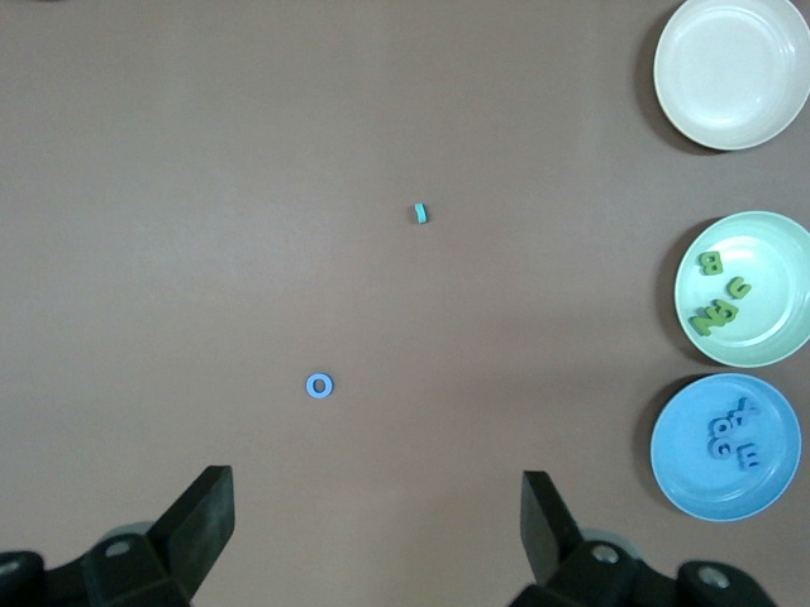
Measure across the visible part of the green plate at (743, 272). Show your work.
Real size ≈ 19.7 cm
Edges: (742, 213), (742, 367)
Size in pixels = 367 - 213 = 154 px
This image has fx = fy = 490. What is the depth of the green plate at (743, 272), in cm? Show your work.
Depth = focal length × real size / size in pixels = 490 × 19.7 / 154 = 62.7 cm
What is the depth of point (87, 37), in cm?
60.7
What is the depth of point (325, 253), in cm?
63.2
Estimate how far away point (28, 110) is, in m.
0.613
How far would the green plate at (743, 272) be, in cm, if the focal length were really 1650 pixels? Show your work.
Depth = focal length × real size / size in pixels = 1650 × 19.7 / 154 = 211.1 cm
